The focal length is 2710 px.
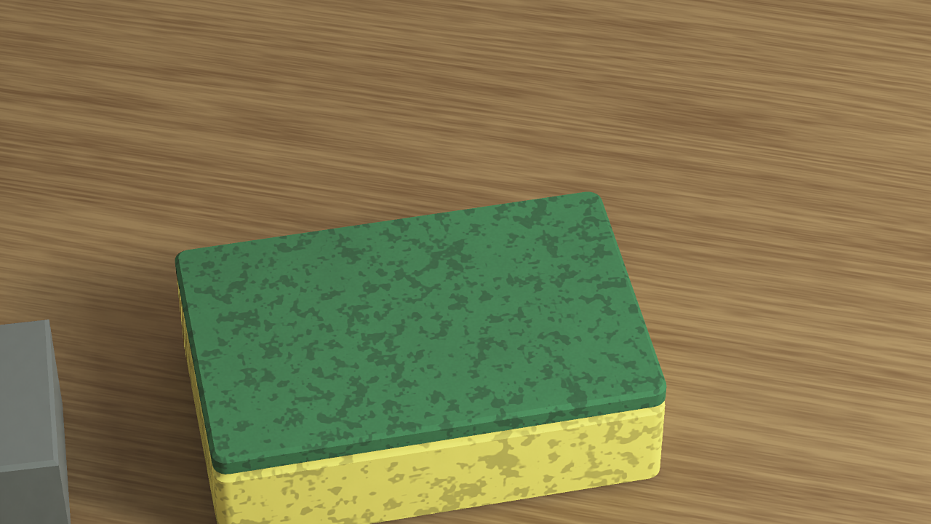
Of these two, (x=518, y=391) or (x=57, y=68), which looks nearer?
(x=518, y=391)

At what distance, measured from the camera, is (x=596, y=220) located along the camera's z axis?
692 mm

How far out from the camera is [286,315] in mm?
668

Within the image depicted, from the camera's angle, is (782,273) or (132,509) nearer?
(132,509)

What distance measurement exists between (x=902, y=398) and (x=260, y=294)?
167 millimetres

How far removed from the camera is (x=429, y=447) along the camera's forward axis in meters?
0.65

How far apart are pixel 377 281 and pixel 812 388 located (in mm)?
117

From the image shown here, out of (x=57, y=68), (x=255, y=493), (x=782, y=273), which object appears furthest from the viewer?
(x=57, y=68)

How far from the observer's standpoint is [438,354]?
65.9 cm

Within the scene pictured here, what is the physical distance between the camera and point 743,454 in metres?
0.68

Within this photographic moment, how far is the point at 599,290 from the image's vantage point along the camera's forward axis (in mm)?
674

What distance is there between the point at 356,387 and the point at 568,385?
0.167 feet

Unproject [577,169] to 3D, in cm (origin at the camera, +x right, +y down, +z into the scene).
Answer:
(3.1, -2.6, 75.4)

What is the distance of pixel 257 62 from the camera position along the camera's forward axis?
78.5 centimetres

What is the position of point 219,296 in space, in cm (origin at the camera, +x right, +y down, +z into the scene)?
(-6.1, 0.9, 67.3)

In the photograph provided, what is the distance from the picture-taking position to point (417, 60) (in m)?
0.79

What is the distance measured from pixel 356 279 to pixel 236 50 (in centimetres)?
13.6

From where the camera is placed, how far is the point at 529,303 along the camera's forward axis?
67.1cm

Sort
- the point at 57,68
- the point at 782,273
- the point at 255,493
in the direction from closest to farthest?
the point at 255,493 → the point at 782,273 → the point at 57,68

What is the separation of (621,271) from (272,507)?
106mm

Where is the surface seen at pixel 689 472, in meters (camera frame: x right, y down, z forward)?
(0.056, 0.053, 0.677)

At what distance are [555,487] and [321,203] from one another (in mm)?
122

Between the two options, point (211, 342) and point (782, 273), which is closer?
point (211, 342)
